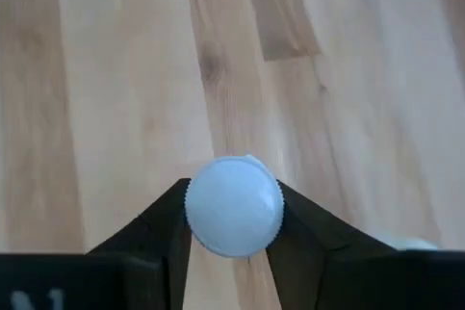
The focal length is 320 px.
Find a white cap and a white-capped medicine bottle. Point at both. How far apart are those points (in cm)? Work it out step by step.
White cap: pixel (200, 228), depth: about 9.0 cm
White-capped medicine bottle: pixel (234, 204), depth: about 9.1 cm
Difference across the image: about 1.2 cm
Depth difference = 9.1 - 9.0 = 0.1 cm
Distance = sqrt(difference across the image^2 + depth difference^2) = sqrt(1.2^2 + 0.1^2) = 1.2 cm
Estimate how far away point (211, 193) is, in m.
0.093
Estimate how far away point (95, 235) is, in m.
0.188
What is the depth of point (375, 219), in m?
0.191
